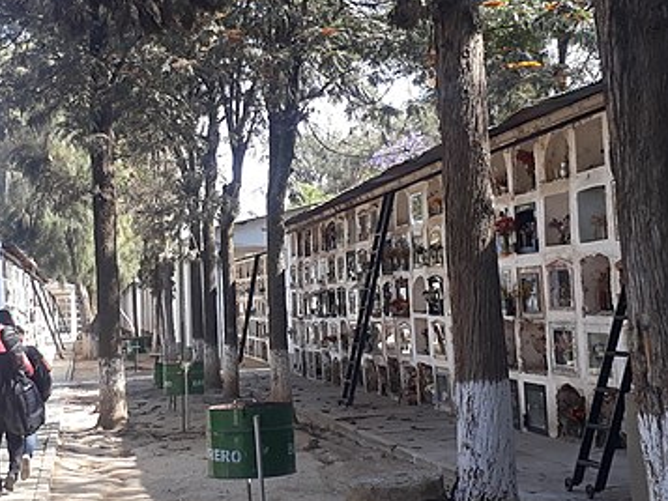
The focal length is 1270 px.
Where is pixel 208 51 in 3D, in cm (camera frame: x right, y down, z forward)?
(-138, -220, 1386)

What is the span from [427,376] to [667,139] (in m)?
10.6

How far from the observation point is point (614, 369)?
10.00m

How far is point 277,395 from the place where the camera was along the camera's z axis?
1647 cm

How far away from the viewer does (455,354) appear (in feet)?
25.7

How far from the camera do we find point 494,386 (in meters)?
7.62

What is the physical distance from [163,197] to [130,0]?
61.2 ft

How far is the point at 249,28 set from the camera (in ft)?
42.9

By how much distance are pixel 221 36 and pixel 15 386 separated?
4.17m

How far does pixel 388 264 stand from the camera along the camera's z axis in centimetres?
1629

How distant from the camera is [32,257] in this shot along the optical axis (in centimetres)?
4540

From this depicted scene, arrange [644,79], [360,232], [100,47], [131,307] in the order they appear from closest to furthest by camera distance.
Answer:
[644,79] → [100,47] → [360,232] → [131,307]

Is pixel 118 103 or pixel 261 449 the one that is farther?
pixel 118 103

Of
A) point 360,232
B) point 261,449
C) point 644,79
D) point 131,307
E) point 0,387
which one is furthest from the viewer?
point 131,307

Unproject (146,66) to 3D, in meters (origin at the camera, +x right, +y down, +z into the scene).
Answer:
(-2.14, -2.11, 14.37)

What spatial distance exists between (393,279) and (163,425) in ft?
13.6

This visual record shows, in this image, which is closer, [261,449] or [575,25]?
[261,449]

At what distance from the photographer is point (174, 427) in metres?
17.6

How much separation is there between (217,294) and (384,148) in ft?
37.7

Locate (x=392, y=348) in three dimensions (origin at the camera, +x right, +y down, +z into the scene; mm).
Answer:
(764, 1298, 16828)

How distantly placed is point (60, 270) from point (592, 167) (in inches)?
1461

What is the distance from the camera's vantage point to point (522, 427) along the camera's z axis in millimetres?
11945

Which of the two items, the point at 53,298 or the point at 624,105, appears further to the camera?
the point at 53,298
